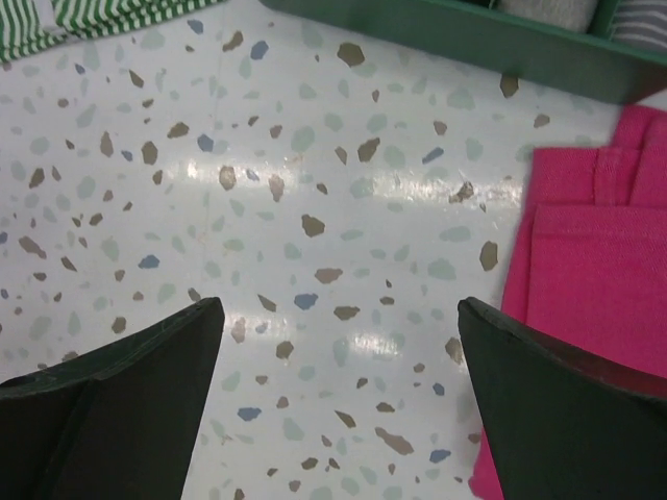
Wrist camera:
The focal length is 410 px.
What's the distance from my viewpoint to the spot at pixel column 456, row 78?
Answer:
28.4cm
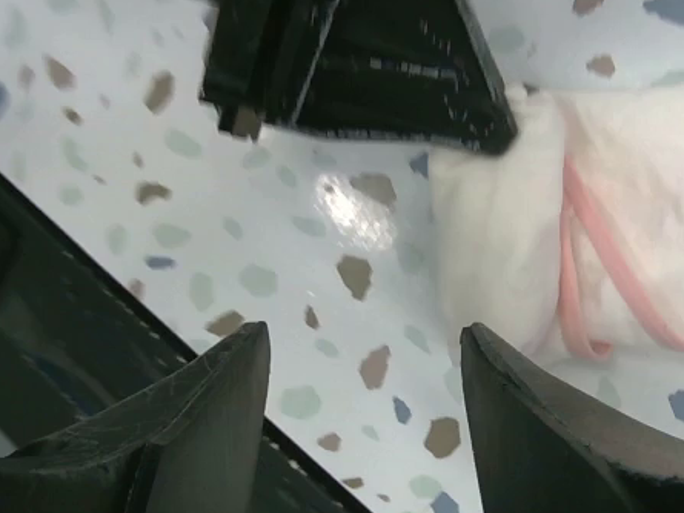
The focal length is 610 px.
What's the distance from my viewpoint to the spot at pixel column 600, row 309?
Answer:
22.4cm
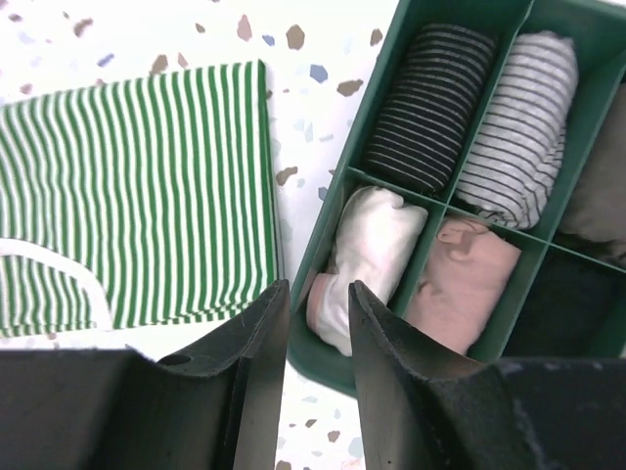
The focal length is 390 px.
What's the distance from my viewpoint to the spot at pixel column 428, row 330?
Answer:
25.1cm
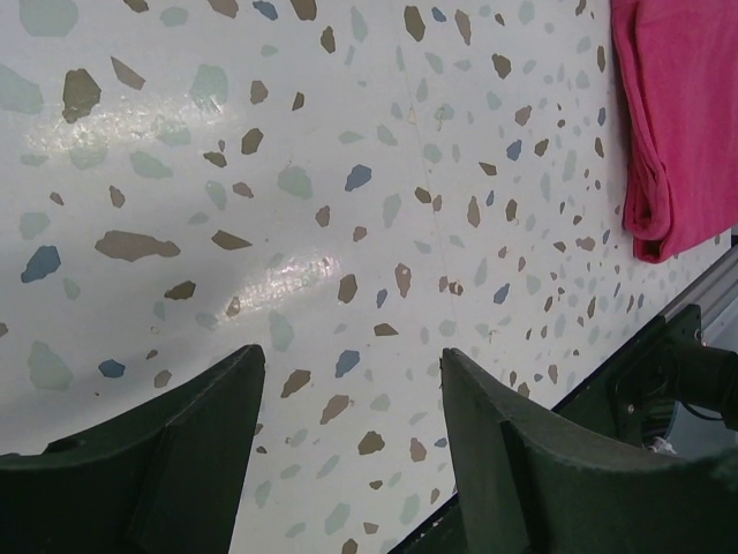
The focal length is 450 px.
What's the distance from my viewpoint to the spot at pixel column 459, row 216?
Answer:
29.4cm
